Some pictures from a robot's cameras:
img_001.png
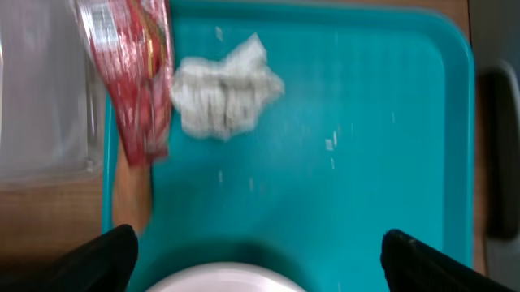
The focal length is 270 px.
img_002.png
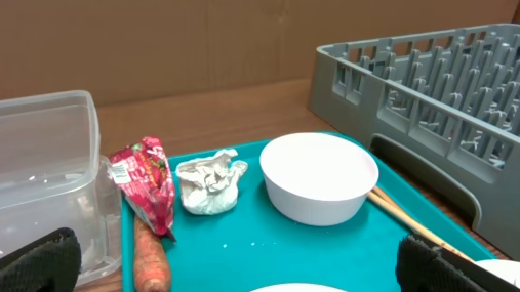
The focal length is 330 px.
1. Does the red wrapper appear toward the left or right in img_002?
left
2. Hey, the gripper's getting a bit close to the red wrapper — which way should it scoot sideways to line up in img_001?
left
